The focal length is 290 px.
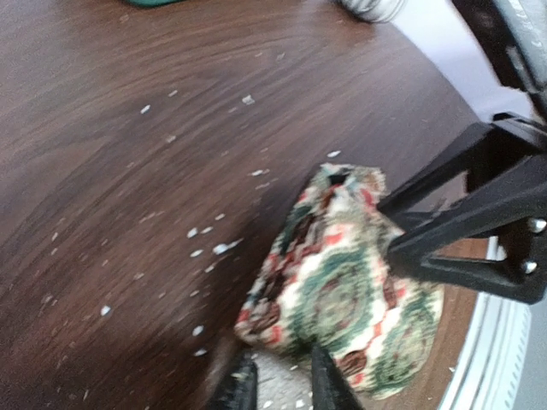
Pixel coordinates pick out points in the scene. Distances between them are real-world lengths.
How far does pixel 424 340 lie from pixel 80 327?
0.15m

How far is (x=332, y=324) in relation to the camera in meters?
0.09

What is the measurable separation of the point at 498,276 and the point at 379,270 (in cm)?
5.6

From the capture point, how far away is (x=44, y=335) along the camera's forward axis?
0.278 feet

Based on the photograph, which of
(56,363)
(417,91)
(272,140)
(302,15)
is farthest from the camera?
(417,91)

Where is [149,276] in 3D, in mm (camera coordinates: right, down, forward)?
(-59, 28, 116)

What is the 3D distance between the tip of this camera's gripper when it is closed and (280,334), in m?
0.01

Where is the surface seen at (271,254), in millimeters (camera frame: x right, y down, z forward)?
(-5, 21, 144)

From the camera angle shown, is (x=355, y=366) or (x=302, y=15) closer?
(x=355, y=366)

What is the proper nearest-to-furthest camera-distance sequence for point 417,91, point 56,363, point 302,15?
point 56,363, point 302,15, point 417,91

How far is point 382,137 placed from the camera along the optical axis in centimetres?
22.7

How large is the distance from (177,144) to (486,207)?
0.482 feet

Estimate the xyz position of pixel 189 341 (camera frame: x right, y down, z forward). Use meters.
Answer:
(-0.040, 0.056, 0.112)

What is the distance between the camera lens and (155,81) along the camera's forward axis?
0.15 m

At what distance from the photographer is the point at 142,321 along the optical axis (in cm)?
10.7

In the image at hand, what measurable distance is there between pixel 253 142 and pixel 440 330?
0.603ft

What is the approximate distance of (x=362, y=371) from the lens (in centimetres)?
9.4

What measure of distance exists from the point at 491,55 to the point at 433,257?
0.09 meters

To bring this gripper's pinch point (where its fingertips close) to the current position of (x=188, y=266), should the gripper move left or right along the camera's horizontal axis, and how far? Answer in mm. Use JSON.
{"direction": "left", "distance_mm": 44}

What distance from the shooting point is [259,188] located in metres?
0.16

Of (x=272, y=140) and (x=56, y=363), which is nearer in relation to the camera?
(x=56, y=363)

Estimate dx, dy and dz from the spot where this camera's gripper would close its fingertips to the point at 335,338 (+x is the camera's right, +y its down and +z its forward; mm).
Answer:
(18, -8, 0)

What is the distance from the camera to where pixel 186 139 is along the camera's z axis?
14.9 centimetres

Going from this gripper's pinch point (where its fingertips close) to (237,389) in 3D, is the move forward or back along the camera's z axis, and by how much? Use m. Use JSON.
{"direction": "back", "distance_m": 0.027}

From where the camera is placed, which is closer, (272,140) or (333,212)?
(333,212)

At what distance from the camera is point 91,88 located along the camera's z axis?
13.4cm

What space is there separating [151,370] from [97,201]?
0.08m
